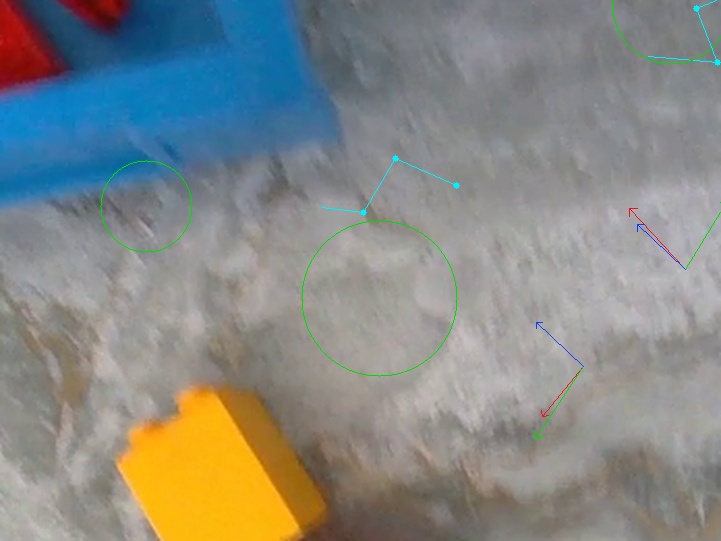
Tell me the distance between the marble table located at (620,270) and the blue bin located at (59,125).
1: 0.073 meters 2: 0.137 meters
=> 2
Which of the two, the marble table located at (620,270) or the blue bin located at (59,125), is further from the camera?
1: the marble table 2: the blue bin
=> 1
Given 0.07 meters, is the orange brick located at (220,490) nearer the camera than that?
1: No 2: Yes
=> 1
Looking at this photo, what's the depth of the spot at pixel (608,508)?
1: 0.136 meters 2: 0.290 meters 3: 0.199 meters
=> 3
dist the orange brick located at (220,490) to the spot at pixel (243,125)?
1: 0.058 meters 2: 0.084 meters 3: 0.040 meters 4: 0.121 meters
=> 2
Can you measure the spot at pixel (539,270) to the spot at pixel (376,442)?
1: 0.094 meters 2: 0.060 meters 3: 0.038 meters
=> 2
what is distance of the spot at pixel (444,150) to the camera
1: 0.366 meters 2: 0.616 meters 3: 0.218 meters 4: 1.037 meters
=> 3
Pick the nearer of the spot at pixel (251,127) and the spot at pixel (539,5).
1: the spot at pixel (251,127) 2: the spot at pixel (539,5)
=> 1
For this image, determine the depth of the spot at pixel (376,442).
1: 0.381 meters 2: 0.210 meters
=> 2
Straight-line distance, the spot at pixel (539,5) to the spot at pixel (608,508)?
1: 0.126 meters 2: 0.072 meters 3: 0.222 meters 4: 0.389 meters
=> 1
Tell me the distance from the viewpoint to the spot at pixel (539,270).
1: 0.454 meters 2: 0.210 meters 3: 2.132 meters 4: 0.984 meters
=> 2
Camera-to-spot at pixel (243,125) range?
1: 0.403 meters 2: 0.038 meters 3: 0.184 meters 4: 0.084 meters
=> 3
